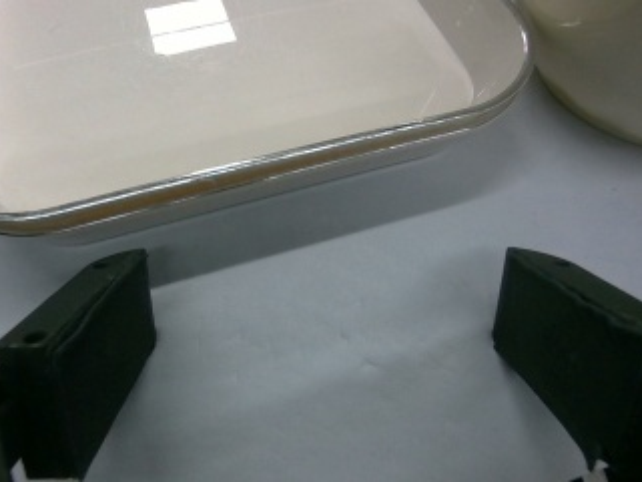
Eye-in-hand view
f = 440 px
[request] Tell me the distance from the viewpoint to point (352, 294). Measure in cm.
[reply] 12.1
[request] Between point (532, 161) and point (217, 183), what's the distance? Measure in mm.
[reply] 106
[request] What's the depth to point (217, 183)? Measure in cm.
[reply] 9.8
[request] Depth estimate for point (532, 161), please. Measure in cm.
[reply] 14.7
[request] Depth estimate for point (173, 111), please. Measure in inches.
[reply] 5.5
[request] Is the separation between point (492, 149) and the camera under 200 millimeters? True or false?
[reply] true
